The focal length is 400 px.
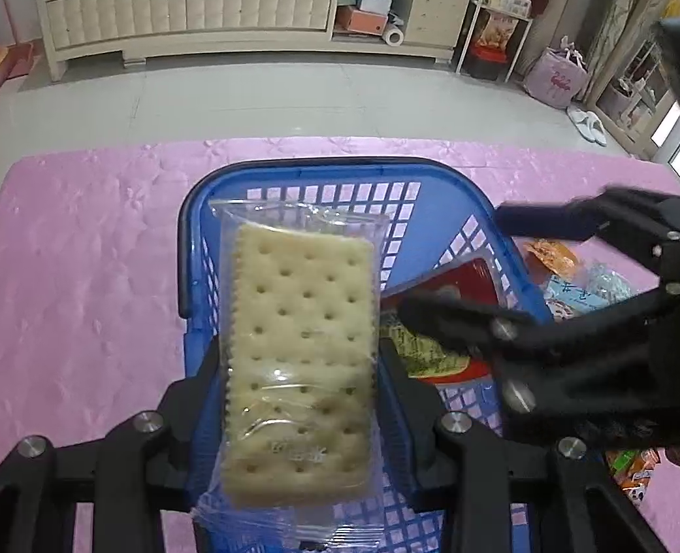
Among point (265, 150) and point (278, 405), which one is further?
point (265, 150)

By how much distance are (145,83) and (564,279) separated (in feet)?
4.643

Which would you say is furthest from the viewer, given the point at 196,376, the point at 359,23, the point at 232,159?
the point at 359,23

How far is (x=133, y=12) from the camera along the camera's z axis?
1.051 m

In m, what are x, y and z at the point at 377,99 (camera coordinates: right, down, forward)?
(0.147, -0.632, 1.337)

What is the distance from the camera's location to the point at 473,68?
1.571 metres

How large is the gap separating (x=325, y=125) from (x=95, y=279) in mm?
1036

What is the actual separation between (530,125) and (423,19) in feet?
2.076

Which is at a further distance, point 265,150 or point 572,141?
point 572,141

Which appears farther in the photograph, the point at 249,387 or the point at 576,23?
the point at 576,23

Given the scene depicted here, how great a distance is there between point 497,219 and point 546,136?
1.601 meters

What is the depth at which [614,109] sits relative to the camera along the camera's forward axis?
1.764 m

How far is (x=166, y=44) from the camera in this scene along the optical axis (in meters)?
1.200

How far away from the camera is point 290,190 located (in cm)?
22.6

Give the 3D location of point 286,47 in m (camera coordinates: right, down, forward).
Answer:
(-0.194, -0.887, 1.364)

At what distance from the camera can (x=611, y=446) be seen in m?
0.081

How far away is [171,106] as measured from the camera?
1.128 metres

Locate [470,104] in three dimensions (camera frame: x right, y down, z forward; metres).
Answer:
(0.547, -0.684, 1.463)

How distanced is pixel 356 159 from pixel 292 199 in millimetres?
45

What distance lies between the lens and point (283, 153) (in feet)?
1.367

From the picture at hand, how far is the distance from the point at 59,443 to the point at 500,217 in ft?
1.021

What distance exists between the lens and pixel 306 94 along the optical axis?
4.188 feet

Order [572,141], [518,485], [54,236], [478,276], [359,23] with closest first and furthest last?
[518,485], [478,276], [54,236], [359,23], [572,141]
